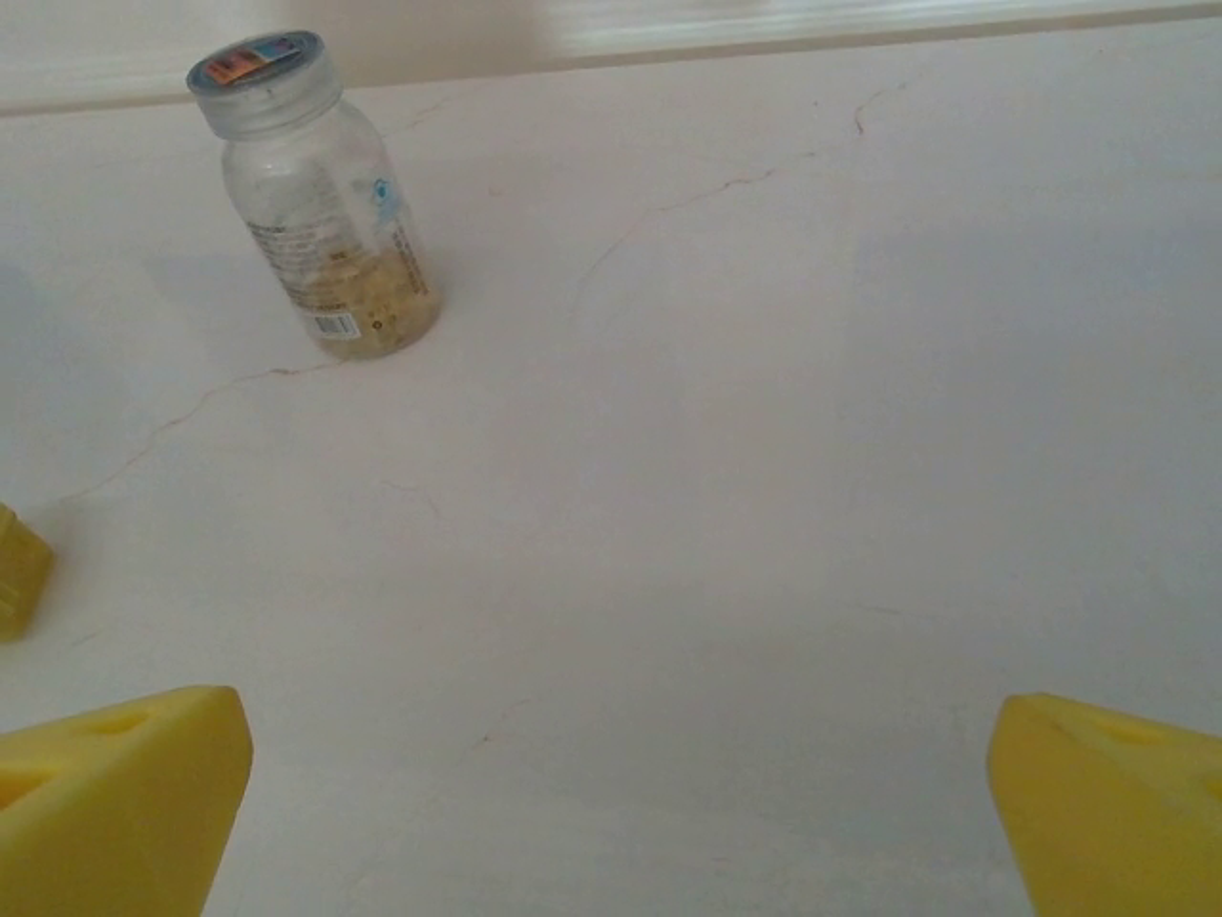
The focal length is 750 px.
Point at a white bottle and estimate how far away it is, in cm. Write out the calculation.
Location: (312, 186)
Endpoints: (247, 224), (391, 166)
Size in pixels = √((391 − 247)² + (224 − 166)²) = 155 px
Actual size ≈ 4.8 cm
Distance = focal length × actual size ÷ size in pixels = 750 × 4.8 ÷ 155 = 23.2 cm
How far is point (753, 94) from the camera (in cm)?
34.8
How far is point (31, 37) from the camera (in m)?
0.455
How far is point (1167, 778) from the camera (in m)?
0.069
